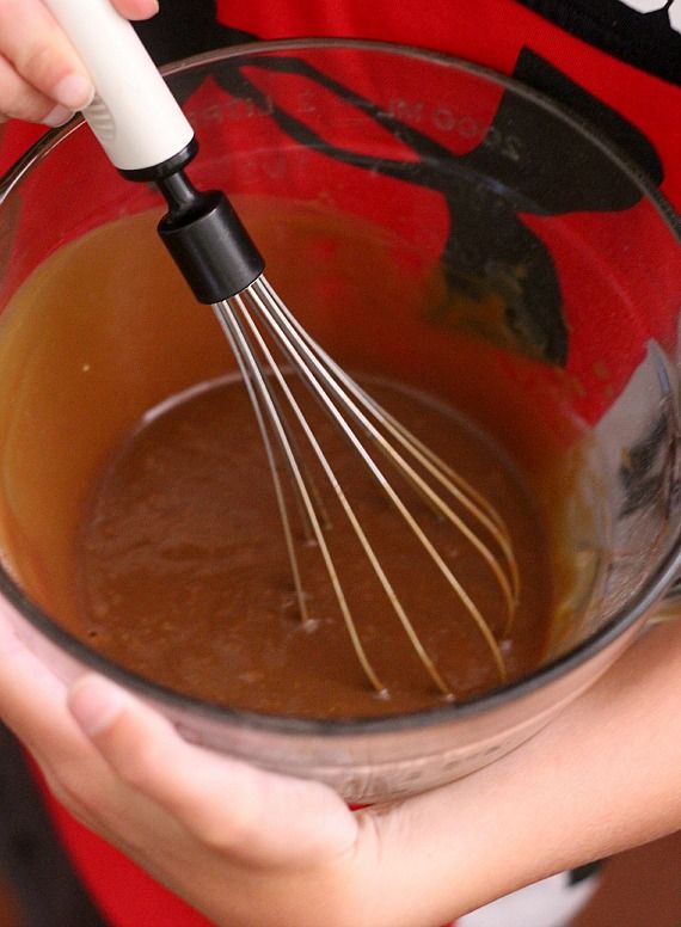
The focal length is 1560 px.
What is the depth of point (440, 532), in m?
0.51
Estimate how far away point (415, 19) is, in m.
0.49
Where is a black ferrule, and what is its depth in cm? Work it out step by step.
Position in the image: (207, 240)
Edges: (169, 176), (238, 292)
Apparent size = sqrt((238 - 169)^2 + (292 - 176)^2) = 135 px
Actual size: about 3.6 cm
Distance = focal length * actual size / apparent size = 1560 * 3.6 / 135 = 41.6 cm
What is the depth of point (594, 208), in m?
0.48
